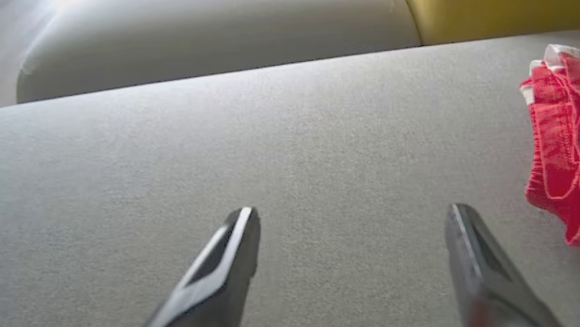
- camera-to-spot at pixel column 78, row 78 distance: 648 mm
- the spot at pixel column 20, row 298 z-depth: 289 mm
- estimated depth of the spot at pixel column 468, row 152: 303 mm
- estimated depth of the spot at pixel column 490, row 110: 334 mm
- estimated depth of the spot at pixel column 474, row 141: 310 mm
